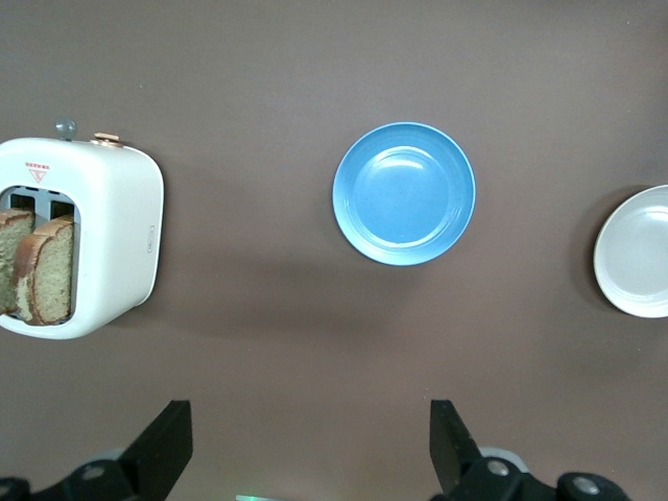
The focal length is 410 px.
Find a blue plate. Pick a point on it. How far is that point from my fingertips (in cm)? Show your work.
Where the fingertips would meet: at (312, 407), depth ≈ 16.4 cm
Blue plate: at (404, 183), depth ≈ 58.1 cm
Ahead = object depth - fingertip depth = 58.1 - 16.4 = 41.7 cm
Right of the fingertips ≈ 10.6 cm
Down from the fingertips ≈ -16.5 cm
Distance = √(ahead² + right² + down²) = √(41.7² + 10.6² + (-16.5)²) = 46.1 cm
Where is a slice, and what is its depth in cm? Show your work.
Pixel: (43, 261)
Opposite edges: (40, 325), (44, 225)
Size in the image = √((44 - 40)² + (325 - 225)²) = 100 px
Real size ≈ 10.3 cm
Depth = focal length · real size / size in the image = 410 · 10.3 / 100 = 42.2 cm
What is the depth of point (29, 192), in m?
0.430
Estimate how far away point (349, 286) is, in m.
0.617
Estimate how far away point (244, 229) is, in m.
0.599
